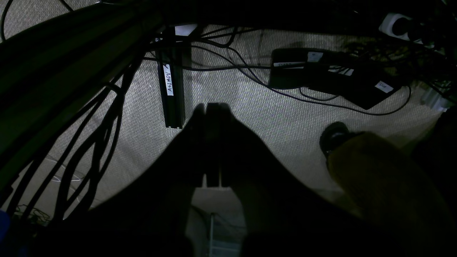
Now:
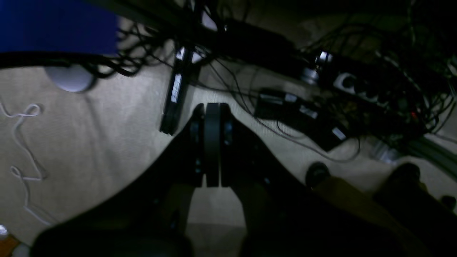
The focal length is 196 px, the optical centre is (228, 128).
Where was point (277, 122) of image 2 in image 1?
[299, 88]
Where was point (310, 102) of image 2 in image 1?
[342, 53]
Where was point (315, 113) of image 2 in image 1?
[350, 70]
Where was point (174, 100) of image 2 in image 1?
[170, 93]
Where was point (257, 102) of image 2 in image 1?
[271, 72]
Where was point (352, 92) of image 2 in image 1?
[406, 39]
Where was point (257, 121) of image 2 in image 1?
[274, 91]
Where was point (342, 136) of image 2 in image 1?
[389, 89]
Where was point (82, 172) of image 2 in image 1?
[111, 169]
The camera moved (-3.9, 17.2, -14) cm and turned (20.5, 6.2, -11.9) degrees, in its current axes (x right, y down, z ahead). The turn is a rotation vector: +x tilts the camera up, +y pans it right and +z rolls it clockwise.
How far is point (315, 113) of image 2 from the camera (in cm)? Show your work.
Match in image 1: (350, 70)
Lens distortion: small
With the camera's turn undone = (350, 70) rotated by (-20.5, -6.2, 11.9) degrees = (322, 165)
Parallax in y = 165 - 113 = 52 px
Pixels from centre = 165 - 128 = 37 px
Depth = (focal length * move down - pixels from centre * move ahead) / parallax = (196 * 17.2 - 37 * (-14)) / 52 = (3371.2 - (-518)) / 52 = 3889.2 / 52 = 74.8 cm
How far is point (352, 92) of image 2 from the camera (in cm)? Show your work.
Match in image 1: (406, 39)
Lens distortion: small
With the camera's turn undone = (406, 39) rotated by (-20.5, -6.2, 11.9) degrees = (368, 148)
Parallax in y = 148 - 92 = 56 px
Pixels from centre = 148 - 128 = 20 px
Depth = (focal length * move down - pixels from centre * move ahead) / parallax = (196 * 17.2 - 20 * (-14)) / 56 = (3371.2 - (-280)) / 56 = 3651.2 / 56 = 65.2 cm
